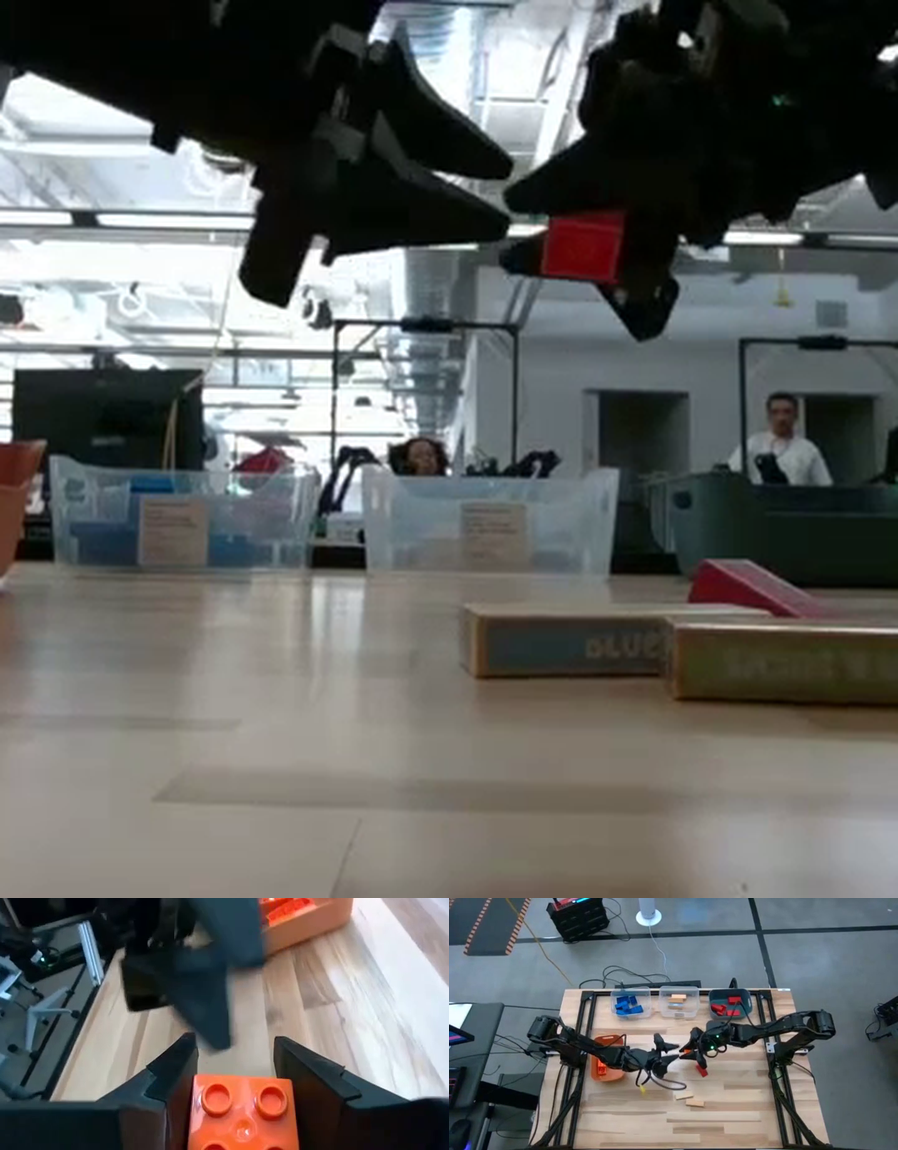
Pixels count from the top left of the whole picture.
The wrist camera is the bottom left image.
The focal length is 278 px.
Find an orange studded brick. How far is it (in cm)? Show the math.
Pixel: (243, 1109)
Endpoints: (190, 1111), (295, 1111)
Size in pixels = 295 - 190 = 105 px
True size ≈ 3.0 cm
Distance = focal length · true size / size in pixels = 278 · 3.0 / 105 = 7.9 cm
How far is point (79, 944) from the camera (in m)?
0.671
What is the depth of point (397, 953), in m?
0.305
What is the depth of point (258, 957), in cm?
7.8
